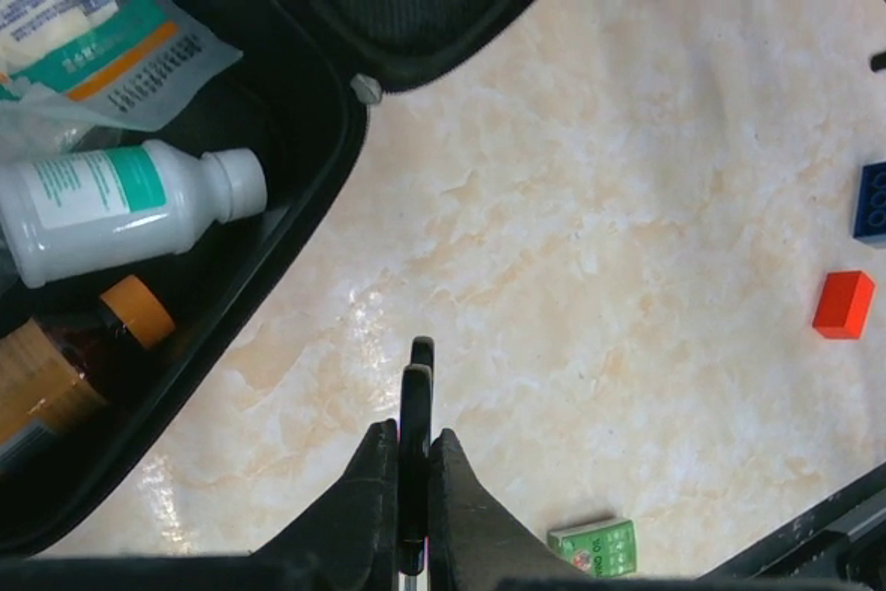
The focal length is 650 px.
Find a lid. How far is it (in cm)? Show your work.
Location: (128, 300)
Endpoints: (116, 284), (163, 338)
Size in the image = √((163 - 116)² + (338 - 284)²) = 72 px
Physical size ≈ 2.7 cm
Distance = focal length · physical size / size in the image = 650 · 2.7 / 72 = 24.4 cm
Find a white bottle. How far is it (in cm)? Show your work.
Location: (103, 209)
Endpoints: (3, 228), (259, 166)
Size in the image = √((259 - 3)² + (228 - 166)²) = 263 px
Physical size ≈ 9.9 cm
Distance = focal length · physical size / size in the image = 650 · 9.9 / 263 = 24.5 cm
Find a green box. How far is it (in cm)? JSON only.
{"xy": [594, 545], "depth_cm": 40.3}
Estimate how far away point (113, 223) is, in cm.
24.3
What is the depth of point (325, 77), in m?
0.252
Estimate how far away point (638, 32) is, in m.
0.424
